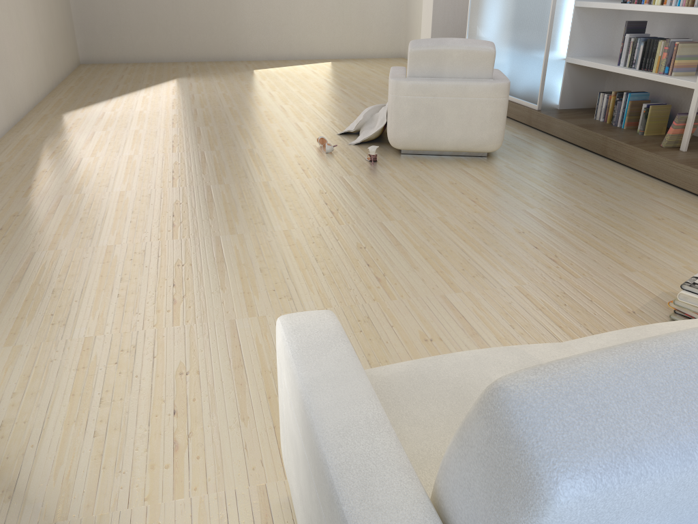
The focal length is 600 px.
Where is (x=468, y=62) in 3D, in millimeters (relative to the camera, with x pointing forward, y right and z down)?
(4418, 874, -1457)

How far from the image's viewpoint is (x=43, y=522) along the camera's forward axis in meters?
1.51

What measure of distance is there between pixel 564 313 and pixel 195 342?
1481 mm

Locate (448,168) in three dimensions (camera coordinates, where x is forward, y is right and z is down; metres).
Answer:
(4.40, 0.72, -0.68)

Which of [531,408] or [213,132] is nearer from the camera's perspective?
[531,408]

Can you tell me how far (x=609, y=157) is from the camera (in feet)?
15.3

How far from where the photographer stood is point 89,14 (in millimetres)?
9282

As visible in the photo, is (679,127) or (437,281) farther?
(679,127)

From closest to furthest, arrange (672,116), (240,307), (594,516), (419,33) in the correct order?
(594,516) → (240,307) → (672,116) → (419,33)

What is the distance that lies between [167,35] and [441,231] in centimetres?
802

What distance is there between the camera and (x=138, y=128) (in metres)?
5.47

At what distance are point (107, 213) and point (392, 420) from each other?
8.92 feet

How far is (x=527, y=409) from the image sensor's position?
2.10ft

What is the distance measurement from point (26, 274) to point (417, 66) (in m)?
3.02

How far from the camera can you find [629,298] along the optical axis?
8.58ft

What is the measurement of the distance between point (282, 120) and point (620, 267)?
12.5 ft

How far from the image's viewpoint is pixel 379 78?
27.9ft

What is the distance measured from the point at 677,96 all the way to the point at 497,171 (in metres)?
1.79

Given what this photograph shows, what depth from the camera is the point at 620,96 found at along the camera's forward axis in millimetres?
4989

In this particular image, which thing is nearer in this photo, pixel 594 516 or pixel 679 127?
pixel 594 516

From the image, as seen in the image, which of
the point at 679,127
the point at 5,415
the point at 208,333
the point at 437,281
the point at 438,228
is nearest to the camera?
the point at 5,415

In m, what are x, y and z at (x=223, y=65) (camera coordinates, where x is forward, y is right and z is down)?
(9.52, -1.97, -3.08)

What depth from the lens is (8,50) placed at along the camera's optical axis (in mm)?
5583
